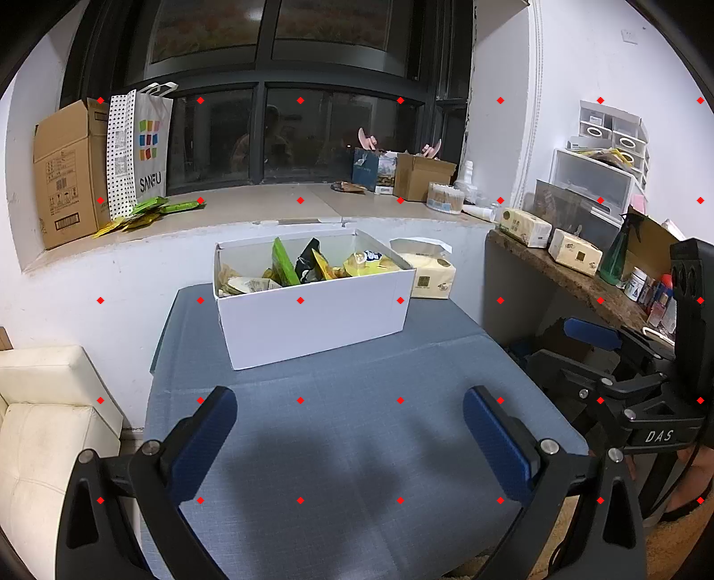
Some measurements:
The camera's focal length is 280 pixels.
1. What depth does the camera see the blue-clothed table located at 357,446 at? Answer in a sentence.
Its depth is about 29 centimetres.
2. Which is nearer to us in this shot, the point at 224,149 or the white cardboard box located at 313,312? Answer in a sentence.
The white cardboard box located at 313,312 is closest.
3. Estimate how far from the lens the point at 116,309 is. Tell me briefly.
About 49 centimetres from the camera.
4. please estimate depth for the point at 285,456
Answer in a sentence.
Its depth is about 27 centimetres.
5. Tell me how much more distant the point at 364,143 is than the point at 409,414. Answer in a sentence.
That's about 60 centimetres.
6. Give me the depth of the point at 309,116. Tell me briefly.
Looks like 88 centimetres.
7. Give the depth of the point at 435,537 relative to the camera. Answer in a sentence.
It's roughly 19 centimetres from the lens.
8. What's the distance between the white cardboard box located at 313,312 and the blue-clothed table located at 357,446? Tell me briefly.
Approximately 18 centimetres.
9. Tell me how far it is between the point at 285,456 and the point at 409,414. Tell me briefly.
16 centimetres
